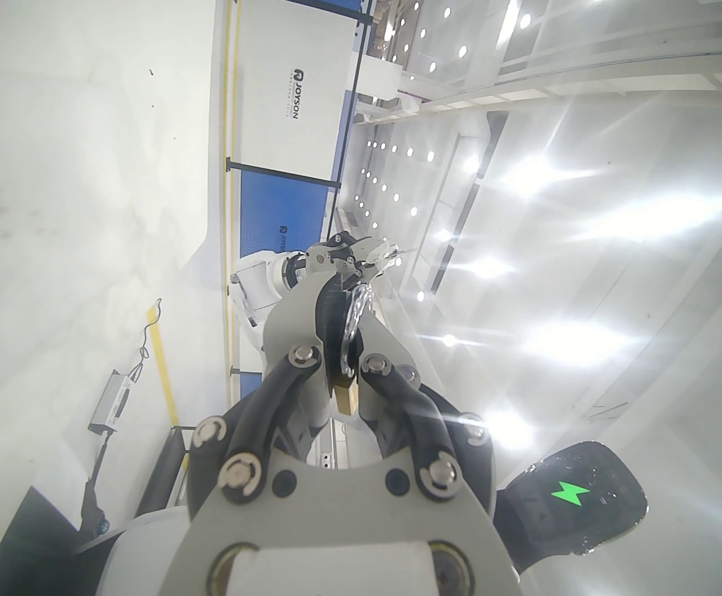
Q: Roughly how much farther back than pixel (98, 334) is pixel (621, 232) (feet)?
A: About 6.7 ft.
Q: Roughly how much farther back than pixel (84, 140) is pixel (575, 261) (feet)?
A: About 8.2 ft.
Q: Roughly how much farther back than pixel (314, 495) is pixel (567, 37) (feet)?
A: About 8.5 ft.
